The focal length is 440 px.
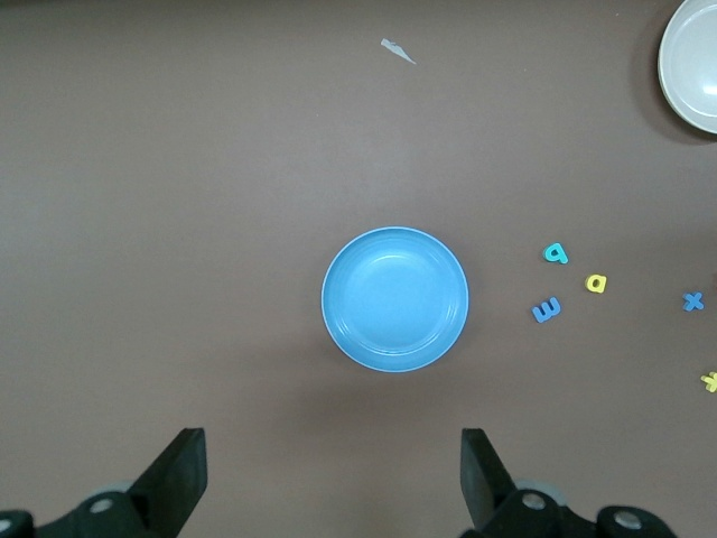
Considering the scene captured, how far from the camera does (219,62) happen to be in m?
0.58

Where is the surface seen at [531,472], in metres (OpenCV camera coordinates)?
(0.247, 0.289, 0.628)

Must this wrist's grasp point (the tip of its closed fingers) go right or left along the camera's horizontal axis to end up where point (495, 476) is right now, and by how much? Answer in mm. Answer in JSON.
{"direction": "right", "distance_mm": 46}

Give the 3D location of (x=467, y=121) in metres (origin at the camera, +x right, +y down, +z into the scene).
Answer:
(0.143, -0.206, 0.585)

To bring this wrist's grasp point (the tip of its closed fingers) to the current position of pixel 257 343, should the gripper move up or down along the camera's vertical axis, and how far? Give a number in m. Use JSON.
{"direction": "down", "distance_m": 0.036}

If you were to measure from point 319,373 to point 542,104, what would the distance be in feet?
1.58

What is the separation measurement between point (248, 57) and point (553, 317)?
0.55 meters

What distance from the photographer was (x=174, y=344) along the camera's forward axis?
0.61m

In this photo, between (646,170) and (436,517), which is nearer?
(646,170)

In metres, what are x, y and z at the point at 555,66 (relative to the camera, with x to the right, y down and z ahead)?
(0.259, -0.278, 0.578)

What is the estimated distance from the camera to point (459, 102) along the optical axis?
0.58 meters

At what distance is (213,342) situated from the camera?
2.017 ft

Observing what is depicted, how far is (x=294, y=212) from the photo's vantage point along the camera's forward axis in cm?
59.8

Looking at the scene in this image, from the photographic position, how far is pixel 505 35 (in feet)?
1.89

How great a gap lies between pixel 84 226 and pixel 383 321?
0.44 m

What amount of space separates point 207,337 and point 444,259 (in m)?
0.35

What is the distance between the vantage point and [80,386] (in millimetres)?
622

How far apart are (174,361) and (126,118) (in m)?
0.34

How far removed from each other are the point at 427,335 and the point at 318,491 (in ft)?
0.92

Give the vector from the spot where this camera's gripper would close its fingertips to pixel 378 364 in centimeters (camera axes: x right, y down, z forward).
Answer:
(3.2, 6.2, 43.1)

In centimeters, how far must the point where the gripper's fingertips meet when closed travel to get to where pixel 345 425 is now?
48.5

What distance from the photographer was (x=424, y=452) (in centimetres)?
62.6

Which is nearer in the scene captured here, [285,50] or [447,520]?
[285,50]

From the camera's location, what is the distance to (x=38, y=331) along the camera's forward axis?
2.019ft
